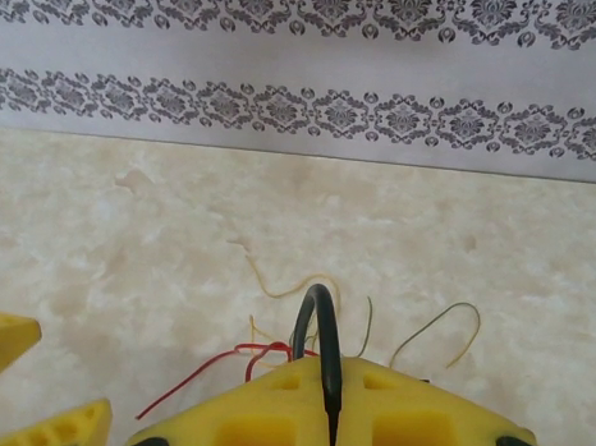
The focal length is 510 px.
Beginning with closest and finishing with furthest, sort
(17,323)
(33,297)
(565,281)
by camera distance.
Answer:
(17,323)
(565,281)
(33,297)

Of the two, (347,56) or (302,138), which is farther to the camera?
(302,138)

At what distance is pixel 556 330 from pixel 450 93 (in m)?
0.227

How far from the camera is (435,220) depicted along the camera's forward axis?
0.497 metres

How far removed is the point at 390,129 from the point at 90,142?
360 mm

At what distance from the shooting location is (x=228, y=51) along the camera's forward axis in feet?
1.455

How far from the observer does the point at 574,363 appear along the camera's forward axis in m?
0.418

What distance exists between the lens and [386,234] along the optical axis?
498 millimetres

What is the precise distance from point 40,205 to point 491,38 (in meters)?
0.497

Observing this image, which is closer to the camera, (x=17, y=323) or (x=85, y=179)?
(x=17, y=323)

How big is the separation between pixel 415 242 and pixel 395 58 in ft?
0.587

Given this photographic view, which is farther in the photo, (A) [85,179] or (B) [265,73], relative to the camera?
(A) [85,179]

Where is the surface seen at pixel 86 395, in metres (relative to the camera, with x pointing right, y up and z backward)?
(-0.189, -0.154, -0.468)

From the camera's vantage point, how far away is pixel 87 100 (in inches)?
21.73

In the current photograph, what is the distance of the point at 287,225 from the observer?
0.519 metres

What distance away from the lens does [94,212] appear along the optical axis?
56.0cm

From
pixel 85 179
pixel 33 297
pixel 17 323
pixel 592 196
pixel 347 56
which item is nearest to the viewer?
pixel 17 323

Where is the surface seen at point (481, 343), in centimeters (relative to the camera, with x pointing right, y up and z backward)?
(16.0, -10.5, -43.7)

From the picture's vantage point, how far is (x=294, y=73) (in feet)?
1.476

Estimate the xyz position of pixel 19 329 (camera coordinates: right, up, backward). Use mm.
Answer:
(-152, -58, -285)

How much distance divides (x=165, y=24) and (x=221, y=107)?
107mm

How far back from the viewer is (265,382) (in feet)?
0.268

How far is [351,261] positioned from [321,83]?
0.171 meters
